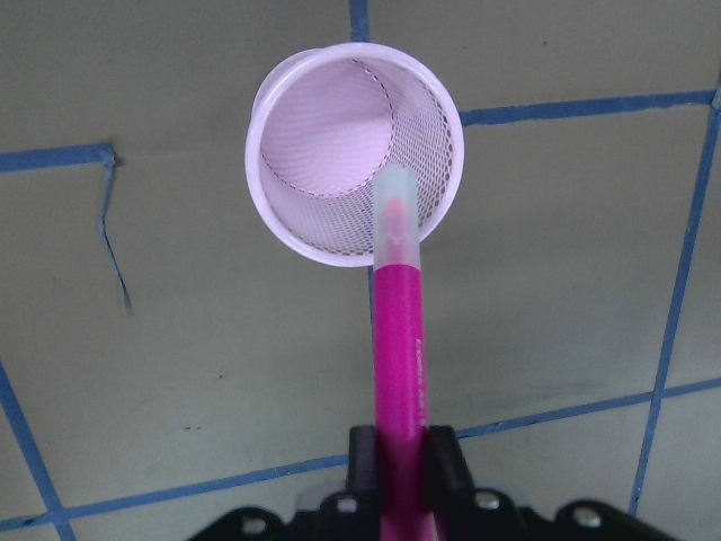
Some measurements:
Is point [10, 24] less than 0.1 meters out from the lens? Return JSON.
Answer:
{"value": false}
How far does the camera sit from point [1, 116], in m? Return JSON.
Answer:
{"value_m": 0.265}
